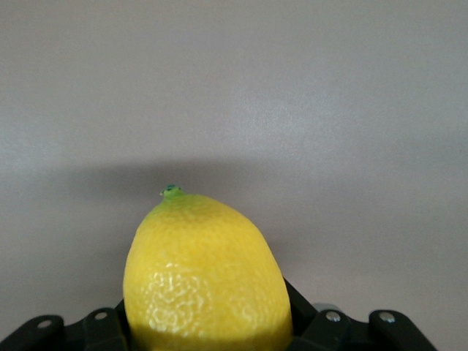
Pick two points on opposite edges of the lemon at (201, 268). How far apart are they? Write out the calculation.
True size ≈ 6.2 cm
Edges: (125, 268), (278, 268)
Size in pixels = 278 - 125 = 153 px
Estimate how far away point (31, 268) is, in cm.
23.1
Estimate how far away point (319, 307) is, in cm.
19.7
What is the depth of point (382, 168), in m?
0.225
